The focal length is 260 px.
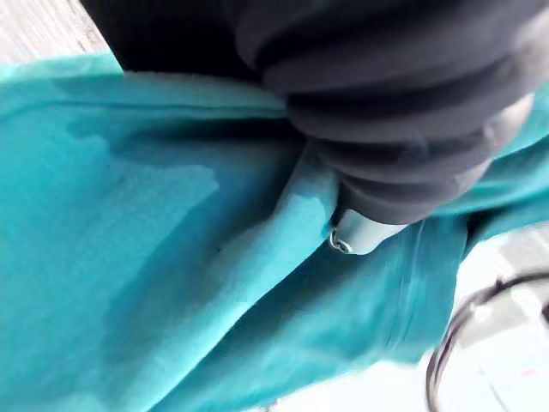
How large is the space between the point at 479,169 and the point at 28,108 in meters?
0.166

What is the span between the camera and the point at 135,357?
0.098m

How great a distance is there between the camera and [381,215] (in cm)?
9.0

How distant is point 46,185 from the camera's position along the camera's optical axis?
0.101 m

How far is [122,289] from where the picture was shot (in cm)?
9.2

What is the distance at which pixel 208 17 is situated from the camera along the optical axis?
3.54 inches

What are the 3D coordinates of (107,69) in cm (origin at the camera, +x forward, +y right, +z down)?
(9.6, -6.4, -5.4)

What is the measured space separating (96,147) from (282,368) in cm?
13.4

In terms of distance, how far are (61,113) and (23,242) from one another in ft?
0.181

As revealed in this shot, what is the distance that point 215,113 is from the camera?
0.319 ft

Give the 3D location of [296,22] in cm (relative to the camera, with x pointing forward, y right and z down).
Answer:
(5.1, 0.3, -3.8)

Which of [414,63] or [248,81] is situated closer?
[414,63]

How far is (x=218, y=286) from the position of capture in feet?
0.283

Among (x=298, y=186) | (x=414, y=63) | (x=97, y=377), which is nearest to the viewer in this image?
(x=414, y=63)

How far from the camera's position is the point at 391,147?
0.062 meters

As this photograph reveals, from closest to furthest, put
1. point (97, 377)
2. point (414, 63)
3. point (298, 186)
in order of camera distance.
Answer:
point (414, 63)
point (298, 186)
point (97, 377)

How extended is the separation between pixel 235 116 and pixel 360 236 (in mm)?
66

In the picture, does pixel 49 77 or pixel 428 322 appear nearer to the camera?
pixel 49 77

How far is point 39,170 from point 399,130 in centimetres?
12.6

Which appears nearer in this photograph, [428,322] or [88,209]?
[88,209]

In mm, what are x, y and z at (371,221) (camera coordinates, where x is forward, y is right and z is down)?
(96, 33, 3)

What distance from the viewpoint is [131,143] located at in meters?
0.098

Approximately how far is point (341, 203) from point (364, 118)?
32mm
